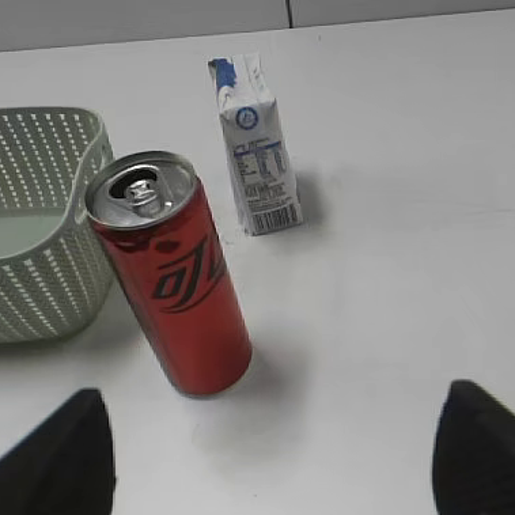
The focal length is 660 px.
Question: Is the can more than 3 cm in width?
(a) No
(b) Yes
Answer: (b) Yes

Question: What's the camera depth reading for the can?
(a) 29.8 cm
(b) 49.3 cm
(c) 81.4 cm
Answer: (a) 29.8 cm

